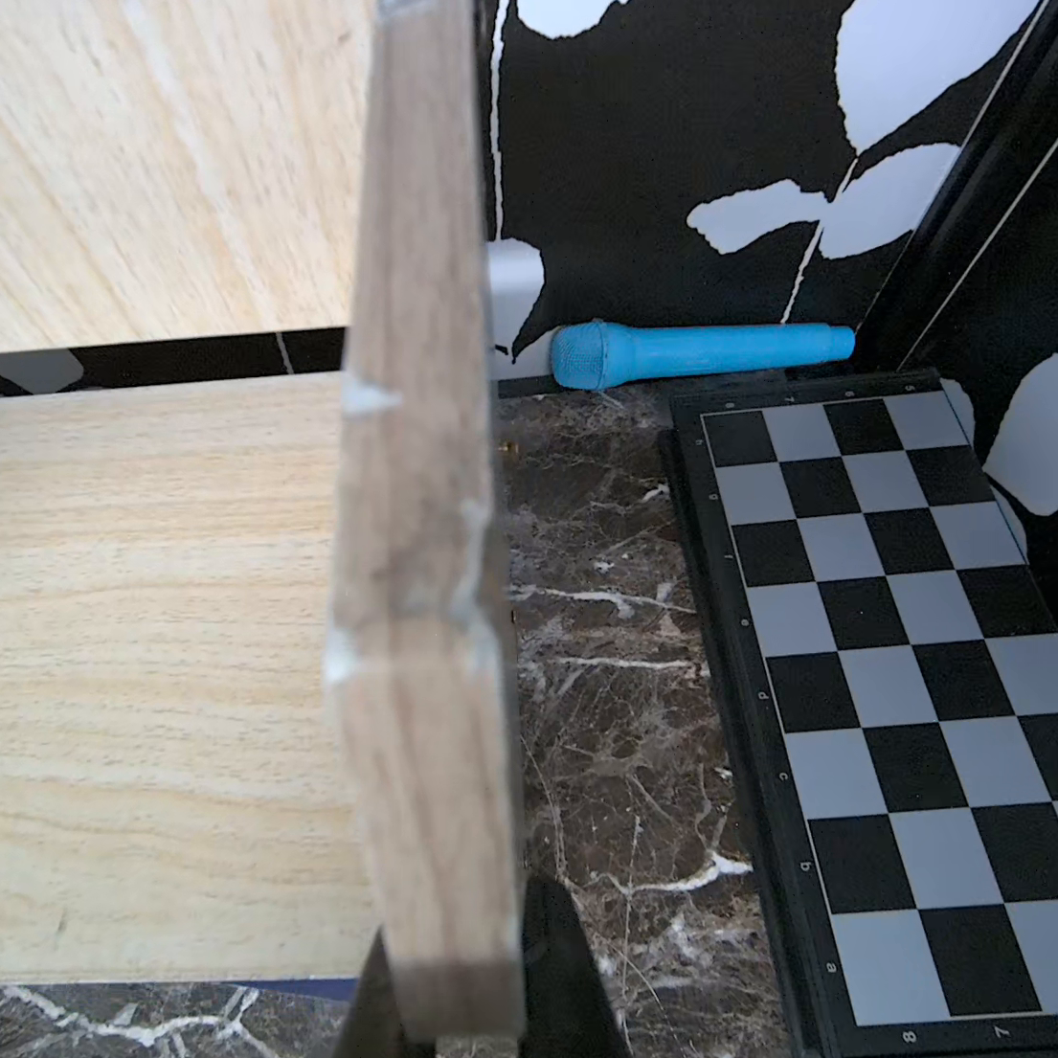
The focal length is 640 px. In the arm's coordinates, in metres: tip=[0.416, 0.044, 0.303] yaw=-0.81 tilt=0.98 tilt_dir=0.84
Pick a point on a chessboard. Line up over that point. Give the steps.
Chessboard: at (979, 919)
Spot straight below the gripper: (496, 911)
Error right in the image: about 0.207 m
Error up in the image: about 0.002 m
Image right, in the arm's axes = (cos(yaw), sin(yaw)) = (cos(-0.81), sin(-0.81)) = (0.689, -0.724)
Image up, in the arm's axes = (-sin(yaw), cos(yaw)) = (0.724, 0.689)
Move = error right * image right + error up * image up = 0.207 * (0.689, -0.724) + 0.002 * (0.724, 0.689) = (0.144, -0.148) m
Target = tip + move = (0.416, 0.044) + (0.144, -0.148) = (0.560, -0.104) m
Distance to move = sqrt(0.144^2 + (-0.148)^2) = 0.206 m
Lined up before the move (within 0.02 m)? 0.206 >= 0.02, so no
